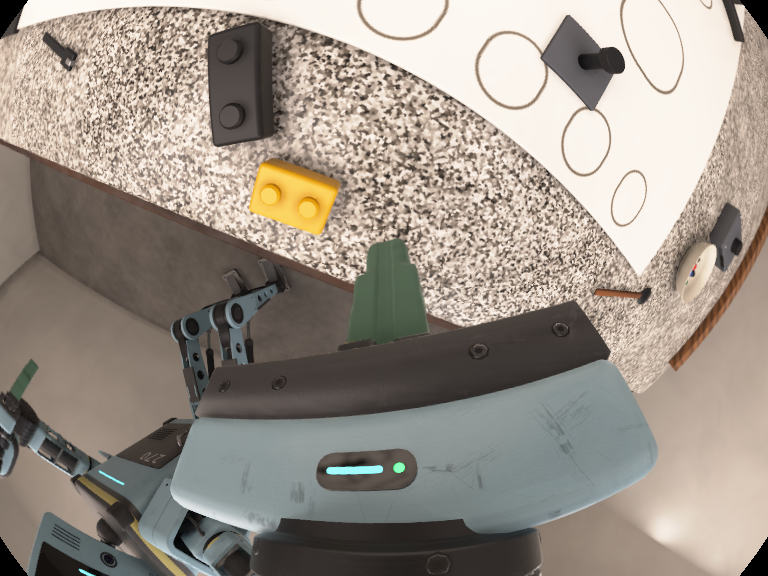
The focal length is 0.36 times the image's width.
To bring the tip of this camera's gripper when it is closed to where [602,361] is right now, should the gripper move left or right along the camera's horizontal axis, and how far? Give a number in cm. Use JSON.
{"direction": "right", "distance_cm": 4.3}

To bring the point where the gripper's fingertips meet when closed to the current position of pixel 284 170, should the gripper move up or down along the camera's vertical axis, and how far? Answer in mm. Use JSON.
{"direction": "up", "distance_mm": 103}

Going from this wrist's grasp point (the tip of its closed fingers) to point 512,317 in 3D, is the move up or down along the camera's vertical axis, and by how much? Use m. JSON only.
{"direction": "down", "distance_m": 0.025}

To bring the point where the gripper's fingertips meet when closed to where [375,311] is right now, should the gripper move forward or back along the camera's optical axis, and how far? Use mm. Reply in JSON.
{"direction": "back", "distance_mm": 52}

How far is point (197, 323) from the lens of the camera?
33.45 inches

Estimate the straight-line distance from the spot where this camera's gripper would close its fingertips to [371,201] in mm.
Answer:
186

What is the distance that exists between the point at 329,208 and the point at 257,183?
0.273ft

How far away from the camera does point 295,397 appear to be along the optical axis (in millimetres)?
61

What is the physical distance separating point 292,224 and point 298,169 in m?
0.061

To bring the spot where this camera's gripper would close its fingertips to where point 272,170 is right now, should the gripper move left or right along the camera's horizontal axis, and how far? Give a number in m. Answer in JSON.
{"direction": "left", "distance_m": 0.117}

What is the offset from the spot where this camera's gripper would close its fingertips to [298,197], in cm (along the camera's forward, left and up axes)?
(11.6, 9.2, 7.7)

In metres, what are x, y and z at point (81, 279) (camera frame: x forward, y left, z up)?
(1.118, 2.179, 0.061)

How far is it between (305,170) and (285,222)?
0.202 ft

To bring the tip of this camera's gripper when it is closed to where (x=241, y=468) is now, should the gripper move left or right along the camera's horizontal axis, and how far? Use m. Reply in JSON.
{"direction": "left", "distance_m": 0.034}

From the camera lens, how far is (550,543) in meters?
1.089

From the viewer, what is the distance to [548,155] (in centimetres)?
27.1

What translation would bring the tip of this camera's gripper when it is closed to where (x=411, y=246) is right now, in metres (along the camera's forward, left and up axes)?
(0.202, -0.032, 0.036)

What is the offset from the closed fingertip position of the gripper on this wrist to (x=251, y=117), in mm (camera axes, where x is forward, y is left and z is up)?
(58, 131, 147)

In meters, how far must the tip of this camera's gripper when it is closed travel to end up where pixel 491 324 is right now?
0.095

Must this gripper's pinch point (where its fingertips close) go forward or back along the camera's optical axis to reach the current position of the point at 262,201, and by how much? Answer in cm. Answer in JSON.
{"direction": "forward", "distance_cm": 10.8}
